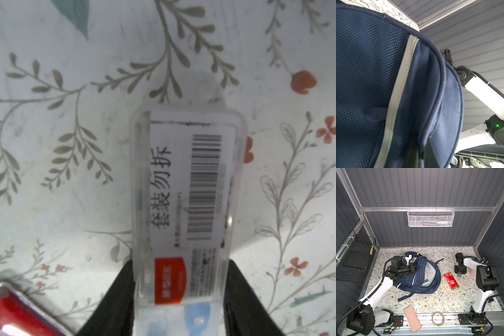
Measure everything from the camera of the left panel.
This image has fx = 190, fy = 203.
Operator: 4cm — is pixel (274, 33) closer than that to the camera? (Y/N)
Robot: N
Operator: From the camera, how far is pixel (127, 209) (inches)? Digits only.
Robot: 3.6
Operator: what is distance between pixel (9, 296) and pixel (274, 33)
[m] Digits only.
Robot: 0.161
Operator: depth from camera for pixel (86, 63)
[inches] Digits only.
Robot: 2.8
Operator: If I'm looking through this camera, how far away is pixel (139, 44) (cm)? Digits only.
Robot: 7.0
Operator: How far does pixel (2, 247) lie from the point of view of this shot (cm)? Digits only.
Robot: 9.2
